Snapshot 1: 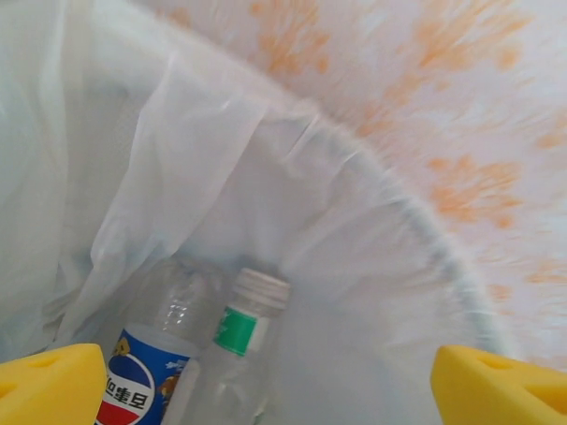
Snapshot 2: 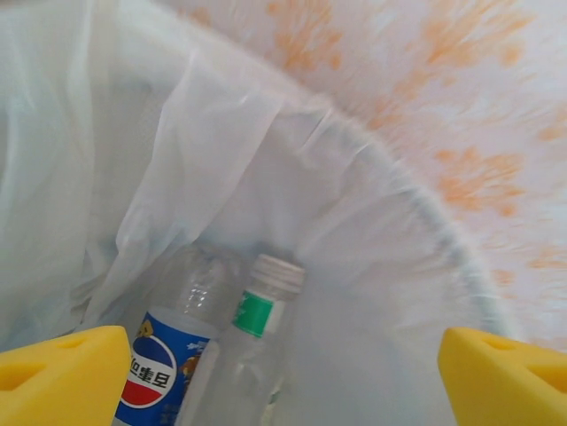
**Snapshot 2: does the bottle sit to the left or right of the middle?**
Left.

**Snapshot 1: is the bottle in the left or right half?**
Left.

